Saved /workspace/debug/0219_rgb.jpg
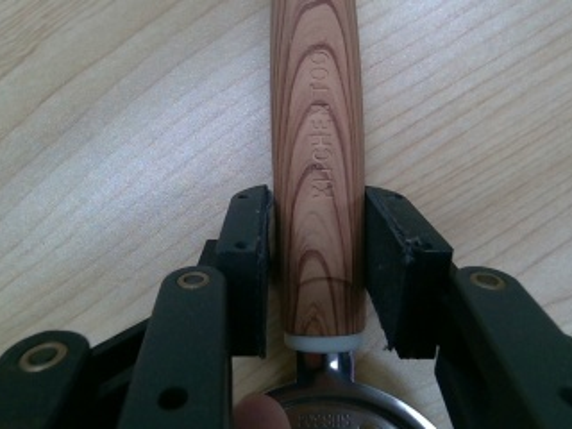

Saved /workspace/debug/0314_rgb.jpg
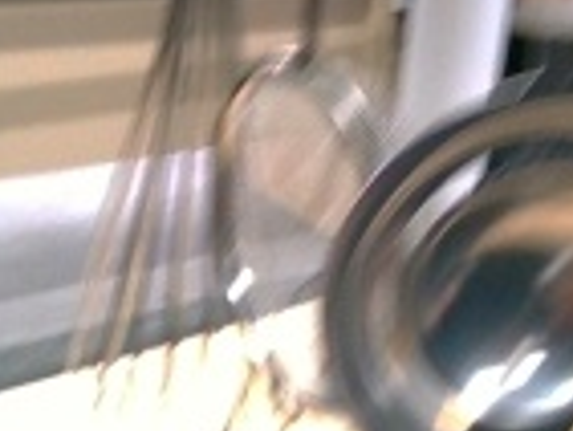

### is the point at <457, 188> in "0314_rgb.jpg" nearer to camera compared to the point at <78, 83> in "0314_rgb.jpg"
yes

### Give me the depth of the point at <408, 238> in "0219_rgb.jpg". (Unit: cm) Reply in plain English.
The point at <408, 238> in "0219_rgb.jpg" has a depth from the camera of 7.4 cm.

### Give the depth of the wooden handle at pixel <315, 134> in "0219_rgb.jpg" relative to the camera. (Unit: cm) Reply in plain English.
The distance between the lens and the wooden handle at pixel <315, 134> in "0219_rgb.jpg" is 8.7 cm.

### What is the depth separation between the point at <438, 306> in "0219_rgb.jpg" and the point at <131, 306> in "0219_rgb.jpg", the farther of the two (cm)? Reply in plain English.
The camera's distance to the point at <131, 306> in "0219_rgb.jpg" is greater than its distance to the point at <438, 306> in "0219_rgb.jpg" by 3.7 cm.

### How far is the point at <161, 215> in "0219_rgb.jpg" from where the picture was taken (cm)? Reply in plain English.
The distance from the camera to the point at <161, 215> in "0219_rgb.jpg" is 11.1 cm.

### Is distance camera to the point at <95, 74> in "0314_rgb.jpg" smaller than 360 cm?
yes

